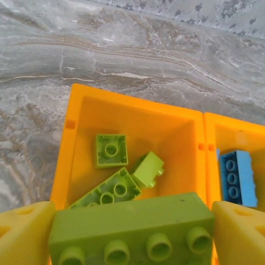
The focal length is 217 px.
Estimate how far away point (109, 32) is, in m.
0.296
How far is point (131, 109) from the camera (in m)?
0.184
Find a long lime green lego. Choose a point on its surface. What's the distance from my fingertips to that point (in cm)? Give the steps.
Where the fingertips would meet: pixel (132, 214), depth ≈ 9.3 cm
Long lime green lego: pixel (132, 223), depth ≈ 7.9 cm
Ahead = object depth - fingertip depth = 7.9 - 9.3 = -1.4 cm
Right of the fingertips ≈ 0.0 cm
Down from the fingertips ≈ -0.2 cm
Total distance = sqrt(ahead^2 + right^2 + down^2) = sqrt((-1.4)^2 + 0.0^2 + (-0.2)^2) = 1.4 cm
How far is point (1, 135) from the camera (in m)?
0.213
